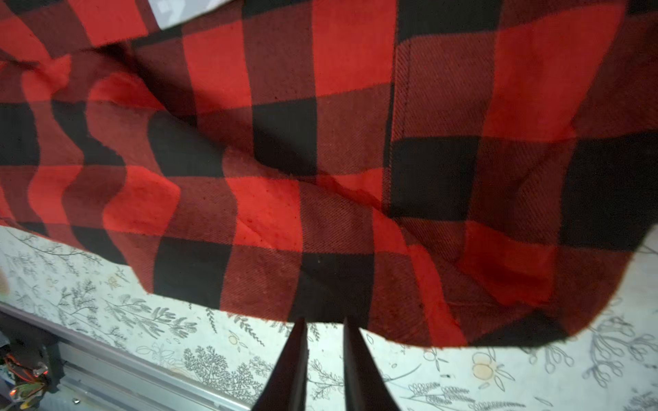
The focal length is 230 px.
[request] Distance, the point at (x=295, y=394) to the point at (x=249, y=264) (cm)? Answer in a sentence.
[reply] The direct distance between the point at (x=295, y=394) and the point at (x=249, y=264) works out to 7 centimetres.
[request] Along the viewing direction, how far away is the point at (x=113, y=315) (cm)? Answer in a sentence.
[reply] Measured from the camera, the point at (x=113, y=315) is 22 centimetres away.
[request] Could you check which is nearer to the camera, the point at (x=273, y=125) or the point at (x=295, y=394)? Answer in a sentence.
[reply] The point at (x=273, y=125) and the point at (x=295, y=394) differ in depth, and the closer of them is the point at (x=295, y=394).
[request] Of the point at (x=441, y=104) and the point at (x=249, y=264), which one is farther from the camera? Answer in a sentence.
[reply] Of the point at (x=249, y=264) and the point at (x=441, y=104), the one sitting further away is the point at (x=249, y=264).
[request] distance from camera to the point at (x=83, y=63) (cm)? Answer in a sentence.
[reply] The distance from the camera to the point at (x=83, y=63) comes out to 14 centimetres.
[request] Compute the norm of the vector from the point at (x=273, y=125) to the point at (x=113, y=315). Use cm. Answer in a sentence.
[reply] Between the point at (x=273, y=125) and the point at (x=113, y=315), the distance is 24 centimetres.
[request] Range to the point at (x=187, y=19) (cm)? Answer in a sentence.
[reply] From the lens, the point at (x=187, y=19) is about 12 centimetres away.
